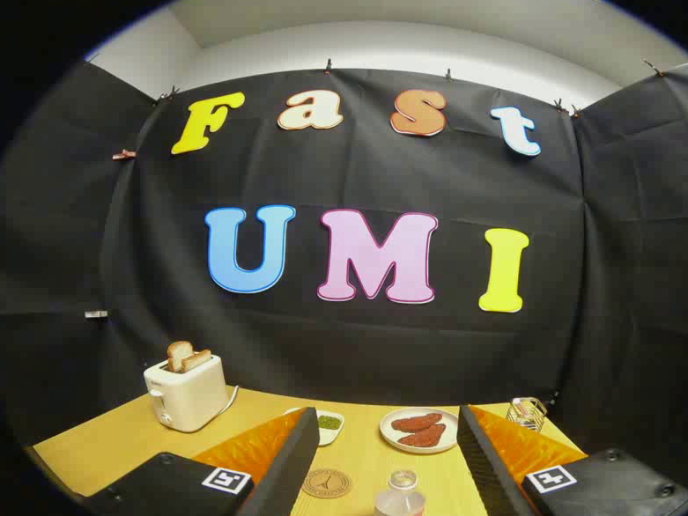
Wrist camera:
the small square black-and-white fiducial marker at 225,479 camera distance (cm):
6
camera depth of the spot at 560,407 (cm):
71
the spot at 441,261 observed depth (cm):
83
